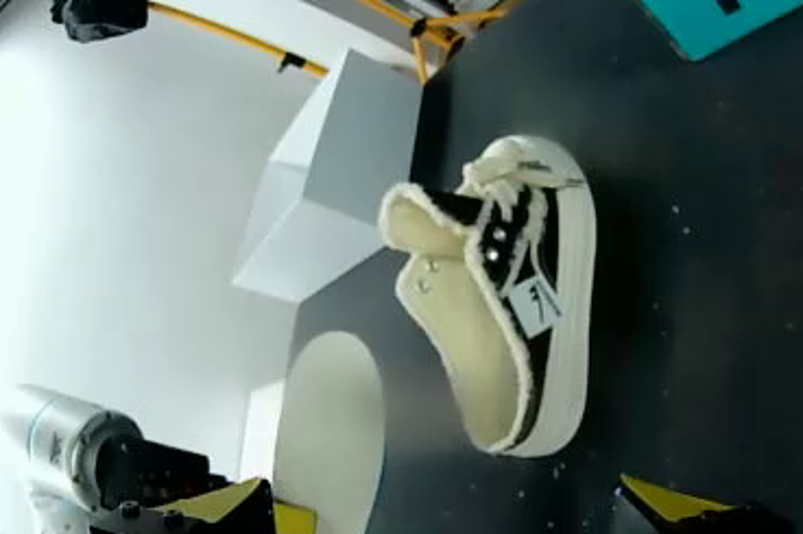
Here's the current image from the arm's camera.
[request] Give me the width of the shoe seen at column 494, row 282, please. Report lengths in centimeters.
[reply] 13 cm
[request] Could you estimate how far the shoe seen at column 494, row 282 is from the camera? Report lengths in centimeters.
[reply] 27 cm
